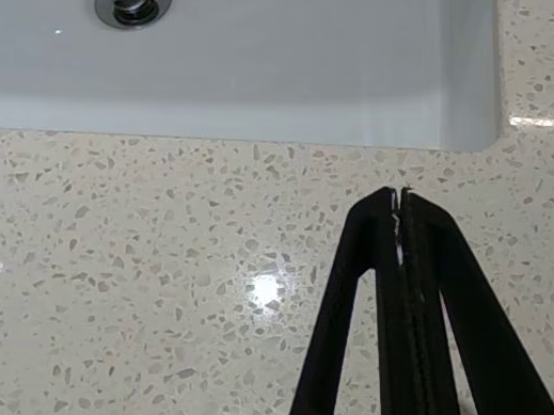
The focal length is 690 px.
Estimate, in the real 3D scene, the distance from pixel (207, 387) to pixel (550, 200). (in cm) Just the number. 13.8
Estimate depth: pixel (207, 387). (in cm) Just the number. 22.4
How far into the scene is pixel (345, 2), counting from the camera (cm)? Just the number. 46.8
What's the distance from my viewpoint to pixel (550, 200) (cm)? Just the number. 24.3
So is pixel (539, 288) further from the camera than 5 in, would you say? yes
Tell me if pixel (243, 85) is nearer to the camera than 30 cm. no
